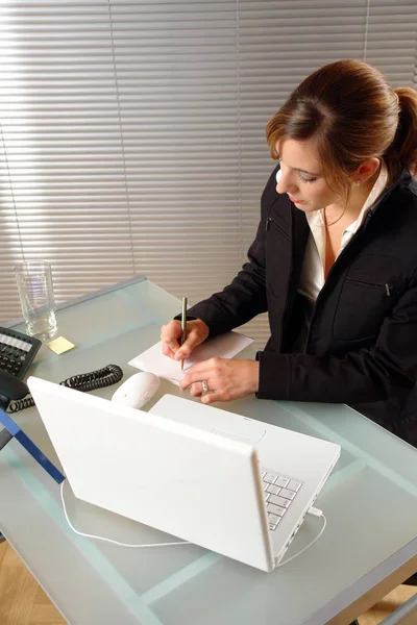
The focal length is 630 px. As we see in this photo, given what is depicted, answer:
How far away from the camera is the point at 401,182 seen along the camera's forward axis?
4.23 feet

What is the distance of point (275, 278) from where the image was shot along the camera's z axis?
1522 millimetres

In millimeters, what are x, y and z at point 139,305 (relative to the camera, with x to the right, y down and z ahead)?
(-178, -17, 1617)

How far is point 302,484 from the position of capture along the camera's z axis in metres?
1.00

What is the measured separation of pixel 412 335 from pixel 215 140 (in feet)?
4.35

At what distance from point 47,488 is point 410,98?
100cm

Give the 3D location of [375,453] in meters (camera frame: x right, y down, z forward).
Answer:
(0.29, 0.25, 1.11)

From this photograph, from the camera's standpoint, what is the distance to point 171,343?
135 cm

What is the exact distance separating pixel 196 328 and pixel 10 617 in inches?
38.2

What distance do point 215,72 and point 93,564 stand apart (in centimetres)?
178

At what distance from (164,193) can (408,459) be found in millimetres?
1614

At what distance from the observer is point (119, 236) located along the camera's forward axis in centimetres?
253

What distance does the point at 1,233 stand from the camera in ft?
8.24

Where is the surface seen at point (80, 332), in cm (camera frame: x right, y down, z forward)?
(-31, 5, 151)

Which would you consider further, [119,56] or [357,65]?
[119,56]

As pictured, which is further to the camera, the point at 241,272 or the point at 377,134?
the point at 241,272

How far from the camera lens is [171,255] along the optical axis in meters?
2.58

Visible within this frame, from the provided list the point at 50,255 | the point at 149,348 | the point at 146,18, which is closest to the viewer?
the point at 149,348

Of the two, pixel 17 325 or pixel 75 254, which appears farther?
pixel 75 254

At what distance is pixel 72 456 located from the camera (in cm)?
94

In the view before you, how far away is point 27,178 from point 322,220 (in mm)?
1385

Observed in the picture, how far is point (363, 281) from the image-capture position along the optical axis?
4.35 ft

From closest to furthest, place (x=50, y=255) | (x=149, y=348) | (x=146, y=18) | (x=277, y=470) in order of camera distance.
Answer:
(x=277, y=470), (x=149, y=348), (x=146, y=18), (x=50, y=255)
